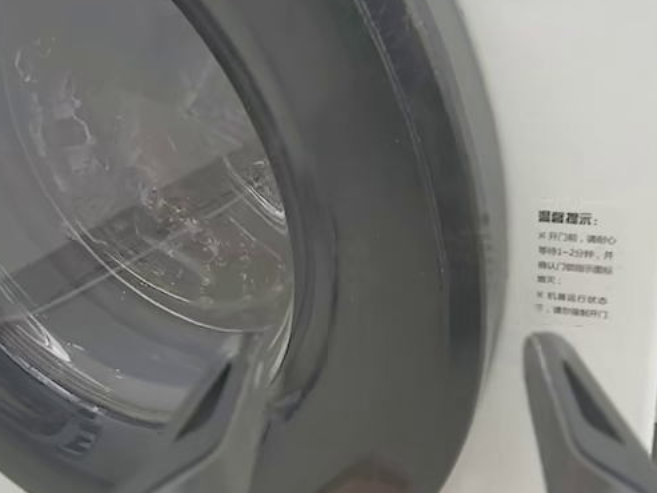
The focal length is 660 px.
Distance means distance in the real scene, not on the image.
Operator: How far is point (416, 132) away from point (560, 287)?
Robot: 9.2 cm.
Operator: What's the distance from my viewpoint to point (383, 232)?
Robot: 24.3 cm.
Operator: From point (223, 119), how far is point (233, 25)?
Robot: 9.3 cm.
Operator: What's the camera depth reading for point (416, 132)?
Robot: 21.9 cm.
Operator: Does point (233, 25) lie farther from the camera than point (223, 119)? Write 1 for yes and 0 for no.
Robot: 0
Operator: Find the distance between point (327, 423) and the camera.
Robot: 29.9 cm.
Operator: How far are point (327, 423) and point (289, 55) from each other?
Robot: 16.1 cm.
